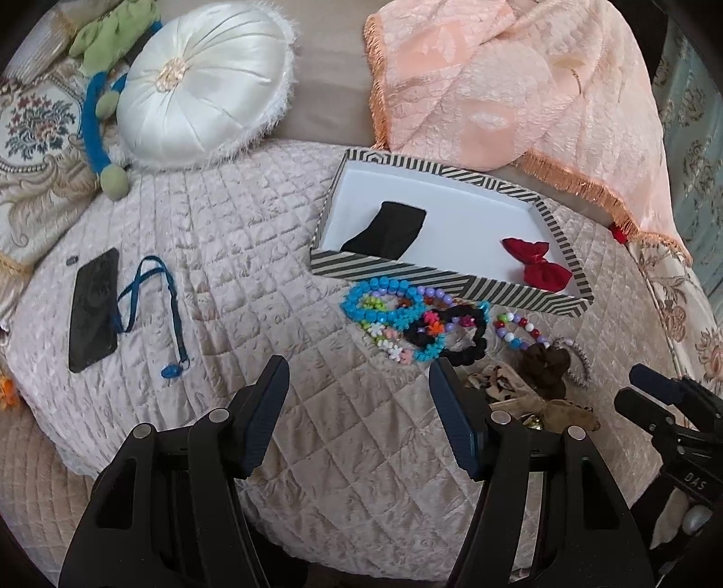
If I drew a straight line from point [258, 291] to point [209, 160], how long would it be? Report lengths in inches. 11.7 inches
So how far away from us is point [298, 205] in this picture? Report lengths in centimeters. 34.1 centimeters
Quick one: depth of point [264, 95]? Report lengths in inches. 13.6 inches
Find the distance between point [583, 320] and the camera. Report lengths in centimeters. 26.9 centimeters
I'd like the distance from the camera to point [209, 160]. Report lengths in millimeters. 376 millimeters
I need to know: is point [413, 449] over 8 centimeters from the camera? yep
